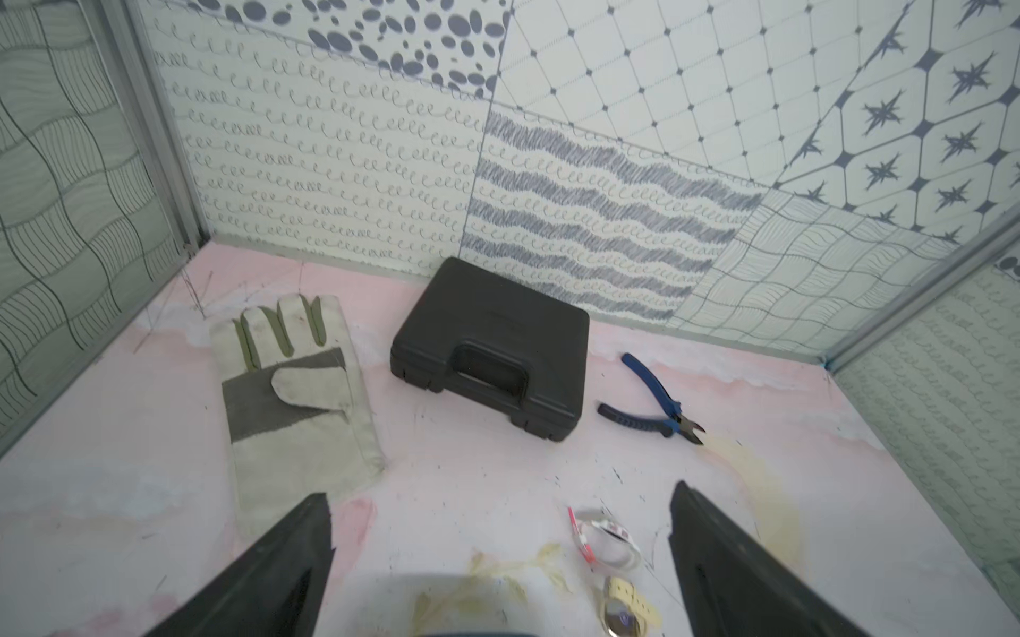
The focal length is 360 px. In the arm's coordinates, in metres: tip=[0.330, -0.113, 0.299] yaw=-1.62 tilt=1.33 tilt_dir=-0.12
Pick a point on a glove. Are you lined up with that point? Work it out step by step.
Glove: pixel (292, 397)
Going straight down, the gripper lands: below the image
Error right in the image ≈ -0.161 m
Error up in the image ≈ 0.194 m
Image right, in the arm's axes = (cos(yaw), sin(yaw)) = (cos(-1.62), sin(-1.62)) = (-0.049, -0.999)
Image up, in the arm's axes = (-sin(yaw), cos(yaw)) = (0.999, -0.049)
Move = error right * image right + error up * image up = -0.161 * (-0.049, -0.999) + 0.194 * (0.999, -0.049) = (0.202, 0.151) m
Goal = tip + move = (0.330, -0.113) + (0.202, 0.151) = (0.532, 0.038) m
Length of the move = sqrt(0.202^2 + 0.151^2) = 0.252 m
Lined up (within 0.02 m)? 0.252 >= 0.02, so no
